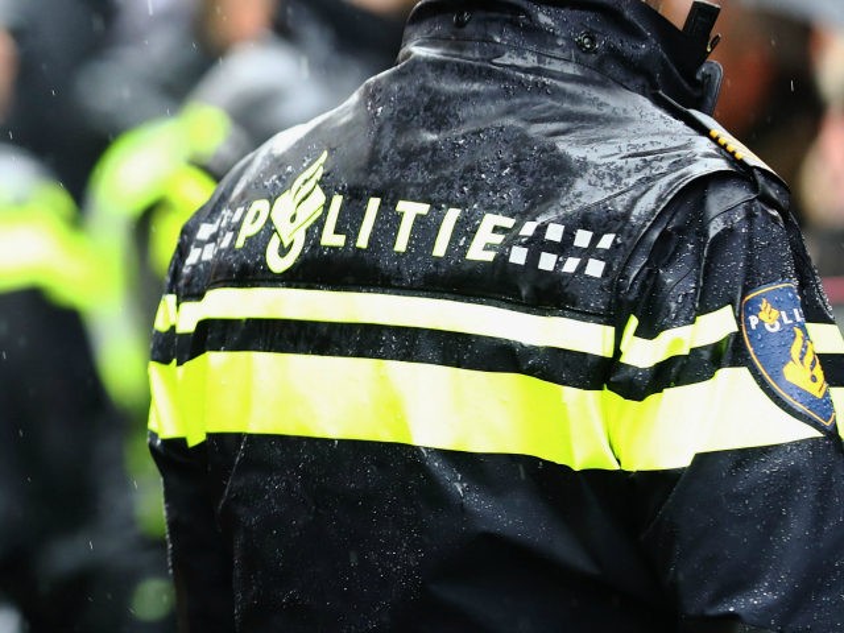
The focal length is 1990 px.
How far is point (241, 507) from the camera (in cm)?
177.9
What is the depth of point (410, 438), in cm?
165.0
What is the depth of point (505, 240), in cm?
163.1
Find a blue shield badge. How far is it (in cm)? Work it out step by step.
Location: (786, 350)
Edge pixels: (757, 289), (824, 427)
Size in the image = sqrt((824 - 757)**2 + (427 - 289)**2) = 153 px
Actual size ~ 12.0 cm
Depth = focal length * actual size / size in the image = 1990 * 12.0 / 153 = 156.1 cm
